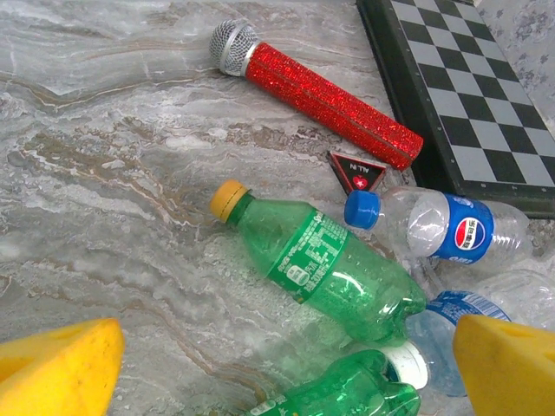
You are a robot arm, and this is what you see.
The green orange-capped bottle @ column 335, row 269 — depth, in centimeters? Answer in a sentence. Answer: The distance between the lens and the green orange-capped bottle @ column 335, row 269 is 21.6 centimeters.
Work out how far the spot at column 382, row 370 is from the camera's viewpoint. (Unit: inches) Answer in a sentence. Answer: Along the camera's viewing axis, the spot at column 382, row 370 is 7.9 inches out.
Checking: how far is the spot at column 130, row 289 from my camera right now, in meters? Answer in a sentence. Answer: The spot at column 130, row 289 lies at roughly 0.231 meters from the camera.
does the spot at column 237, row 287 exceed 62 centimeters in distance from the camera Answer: No.
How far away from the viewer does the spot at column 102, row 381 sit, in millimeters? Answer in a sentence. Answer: The distance between the lens and the spot at column 102, row 381 is 85 millimeters.
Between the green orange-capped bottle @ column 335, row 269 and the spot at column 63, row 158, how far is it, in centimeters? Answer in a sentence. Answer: The segment joining the spot at column 63, row 158 and the green orange-capped bottle @ column 335, row 269 has a length of 22.2 centimeters.
